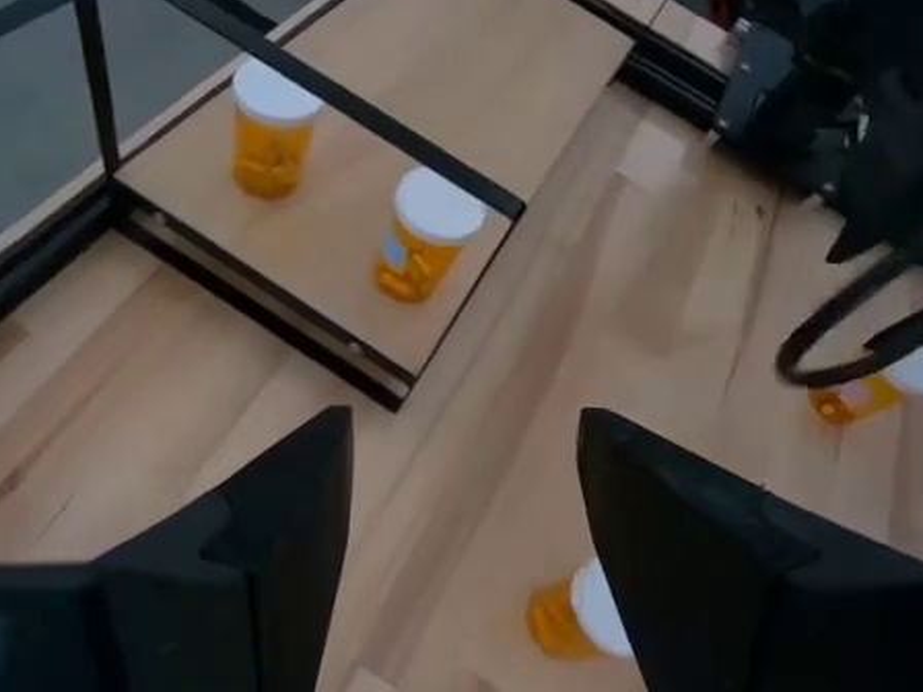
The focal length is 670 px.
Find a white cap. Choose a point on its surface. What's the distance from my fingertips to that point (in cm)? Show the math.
Where the fingertips would meet: at (478, 445), depth ≈ 11.0 cm
White cap: at (441, 215), depth ≈ 32.0 cm
Ahead = object depth − fingertip depth = 32.0 − 11.0 = 21.0 cm
Right of the fingertips ≈ 0.2 cm
Down from the fingertips ≈ -7.3 cm
Distance = √(ahead² + right² + down²) = √(21.0² + 0.2² + (-7.3)²) = 22.2 cm
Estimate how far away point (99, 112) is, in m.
0.320
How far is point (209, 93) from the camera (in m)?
0.432
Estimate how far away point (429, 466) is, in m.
0.375
